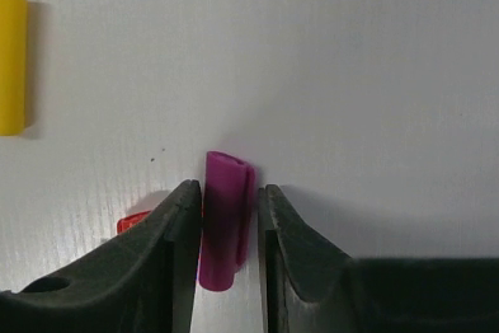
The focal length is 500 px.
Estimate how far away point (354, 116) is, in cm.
14.5
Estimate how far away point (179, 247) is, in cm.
10.4
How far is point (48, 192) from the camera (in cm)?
16.0
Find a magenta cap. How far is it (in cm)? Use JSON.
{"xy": [229, 174], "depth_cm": 14.6}
